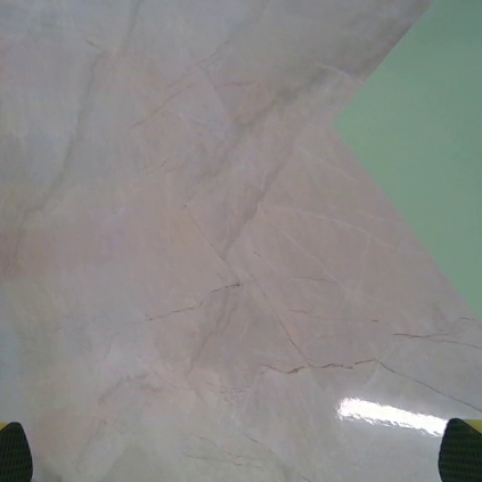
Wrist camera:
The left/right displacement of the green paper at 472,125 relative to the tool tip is 8 cm to the right.
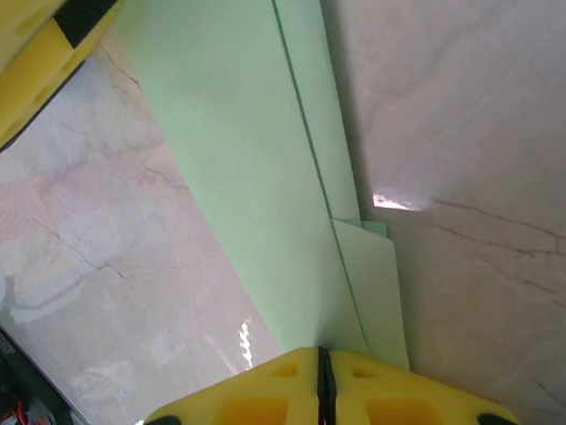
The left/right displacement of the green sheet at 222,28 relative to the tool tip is 2 cm to the left.
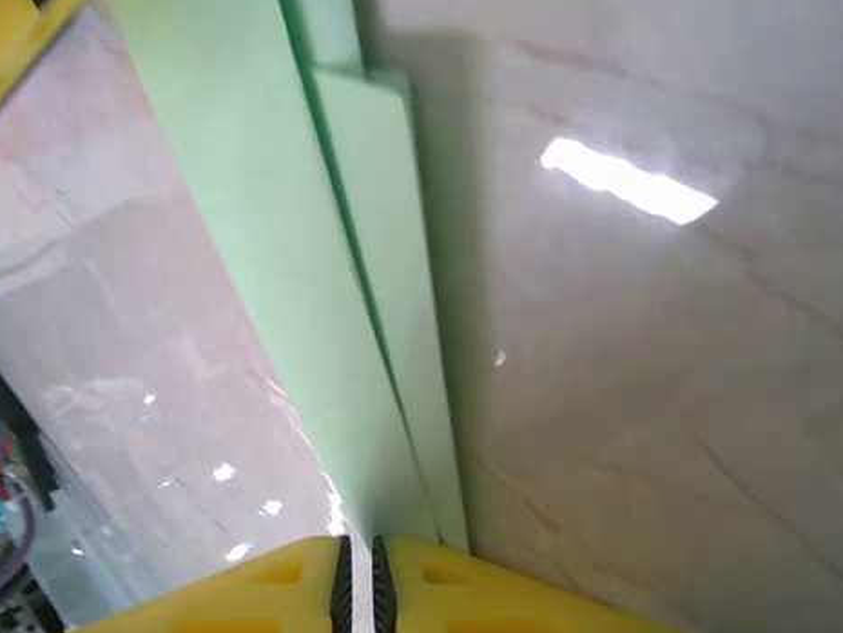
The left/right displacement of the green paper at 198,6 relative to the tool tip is 2 cm to the left.
